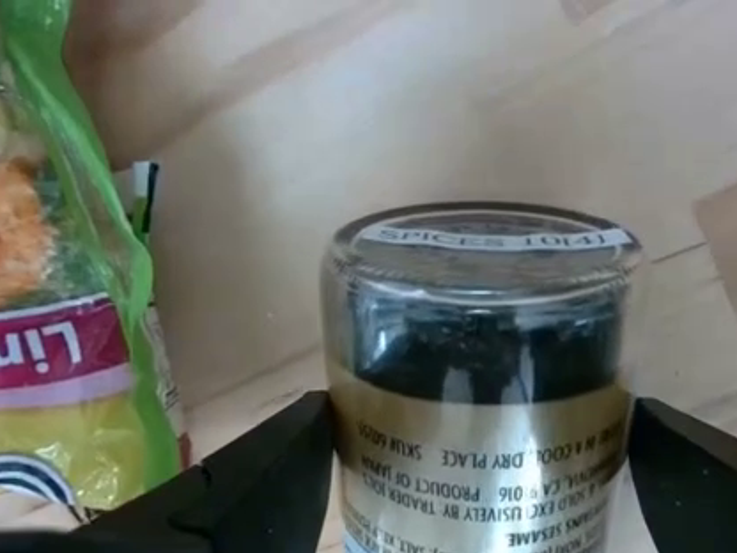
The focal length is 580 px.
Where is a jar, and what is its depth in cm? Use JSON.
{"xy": [480, 392], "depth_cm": 8.3}
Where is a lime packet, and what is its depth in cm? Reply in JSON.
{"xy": [4, 268], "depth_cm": 10.8}
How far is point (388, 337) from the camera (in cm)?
8.5
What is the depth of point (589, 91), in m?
0.109
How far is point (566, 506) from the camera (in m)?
0.093
